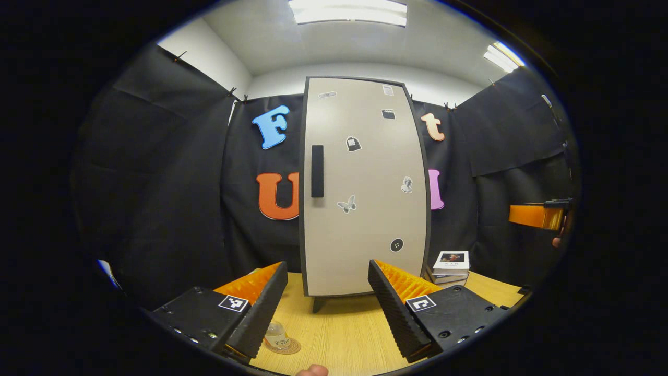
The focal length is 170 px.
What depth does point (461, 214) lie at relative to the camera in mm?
943

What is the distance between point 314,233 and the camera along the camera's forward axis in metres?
0.420

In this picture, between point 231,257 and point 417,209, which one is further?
point 231,257

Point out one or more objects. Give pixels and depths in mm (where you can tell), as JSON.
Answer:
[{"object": "small clear bottle", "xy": [275, 334]}, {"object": "dark handle", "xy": [317, 171], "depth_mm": 430}, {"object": "tall beige cabinet", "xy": [365, 183], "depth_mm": 439}, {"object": "wooden table", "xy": [339, 334]}, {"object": "round coaster", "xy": [293, 347]}]

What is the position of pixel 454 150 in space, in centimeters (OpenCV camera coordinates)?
(92.2, -33.0, 98.7)

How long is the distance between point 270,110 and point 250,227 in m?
0.849

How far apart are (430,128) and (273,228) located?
1.251 meters

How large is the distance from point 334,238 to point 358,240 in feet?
0.207

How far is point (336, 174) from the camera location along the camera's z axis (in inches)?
17.31

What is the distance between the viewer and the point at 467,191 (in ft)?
3.113

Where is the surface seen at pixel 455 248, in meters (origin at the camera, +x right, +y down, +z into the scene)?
(0.928, 0.510, 0.932)

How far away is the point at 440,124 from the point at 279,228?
1350mm

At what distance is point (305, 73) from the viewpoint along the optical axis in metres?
1.371

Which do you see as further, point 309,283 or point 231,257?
point 231,257

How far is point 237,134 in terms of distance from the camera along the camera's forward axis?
90.0 cm

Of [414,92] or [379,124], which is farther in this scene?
[414,92]

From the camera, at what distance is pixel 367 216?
42.9 centimetres

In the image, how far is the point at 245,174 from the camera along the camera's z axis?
2.902 ft
